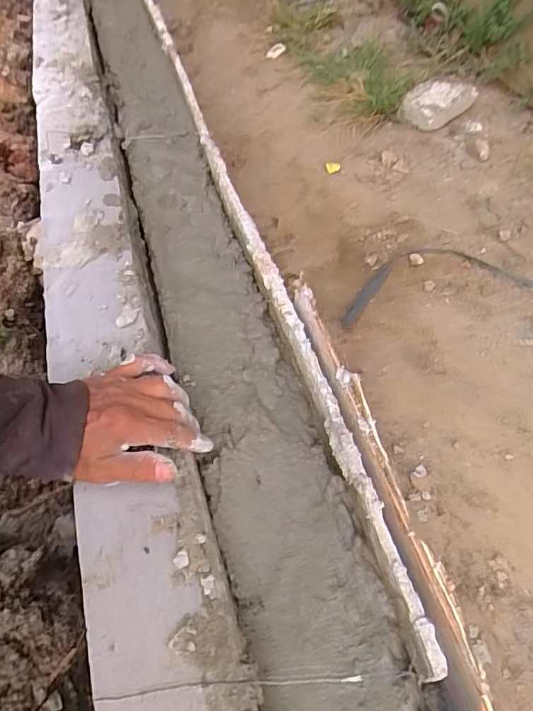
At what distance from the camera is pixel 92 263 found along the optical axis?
21.07 inches

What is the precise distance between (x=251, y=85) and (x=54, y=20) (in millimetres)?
372

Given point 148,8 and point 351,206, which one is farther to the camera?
point 148,8

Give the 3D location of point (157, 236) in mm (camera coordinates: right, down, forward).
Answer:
(-132, -145, 610)

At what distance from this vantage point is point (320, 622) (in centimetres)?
37.1

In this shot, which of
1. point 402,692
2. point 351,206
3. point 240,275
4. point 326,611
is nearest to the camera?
point 402,692

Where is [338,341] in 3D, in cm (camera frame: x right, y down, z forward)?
(9.2, -1.7, 63.3)

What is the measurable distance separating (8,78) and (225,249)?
2.469ft

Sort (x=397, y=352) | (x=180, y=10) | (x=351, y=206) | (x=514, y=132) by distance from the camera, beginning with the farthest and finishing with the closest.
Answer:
(x=180, y=10) > (x=514, y=132) > (x=351, y=206) > (x=397, y=352)

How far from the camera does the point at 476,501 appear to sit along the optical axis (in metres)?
0.507

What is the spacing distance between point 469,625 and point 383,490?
0.159m

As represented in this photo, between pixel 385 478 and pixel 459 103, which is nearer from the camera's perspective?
pixel 385 478

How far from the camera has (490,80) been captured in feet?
3.072

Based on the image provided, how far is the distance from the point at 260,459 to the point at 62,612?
265 mm

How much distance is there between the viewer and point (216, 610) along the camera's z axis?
1.132ft

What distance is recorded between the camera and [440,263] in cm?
69.9

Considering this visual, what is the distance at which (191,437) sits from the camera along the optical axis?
1.339 feet

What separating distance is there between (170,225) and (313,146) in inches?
15.10

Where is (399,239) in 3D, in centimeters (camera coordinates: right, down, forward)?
(19.5, -17.1, 73.6)

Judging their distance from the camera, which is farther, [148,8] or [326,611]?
[148,8]

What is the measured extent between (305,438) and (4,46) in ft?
4.001

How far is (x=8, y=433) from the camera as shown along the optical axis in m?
0.352

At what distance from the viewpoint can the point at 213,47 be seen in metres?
1.126
